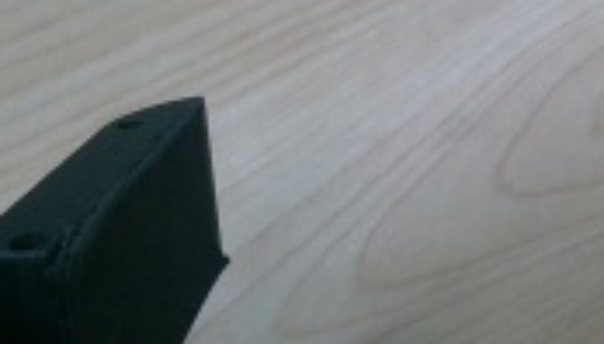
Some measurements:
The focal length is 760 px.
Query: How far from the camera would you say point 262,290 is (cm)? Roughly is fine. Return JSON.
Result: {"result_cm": 13}
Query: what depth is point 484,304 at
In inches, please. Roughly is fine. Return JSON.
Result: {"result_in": 5}
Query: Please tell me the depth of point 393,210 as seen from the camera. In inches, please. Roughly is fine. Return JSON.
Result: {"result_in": 5}
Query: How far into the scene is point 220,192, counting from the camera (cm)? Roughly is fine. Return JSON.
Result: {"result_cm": 14}
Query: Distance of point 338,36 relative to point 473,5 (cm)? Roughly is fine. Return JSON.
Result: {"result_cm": 3}
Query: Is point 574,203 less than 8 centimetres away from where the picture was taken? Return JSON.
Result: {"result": false}
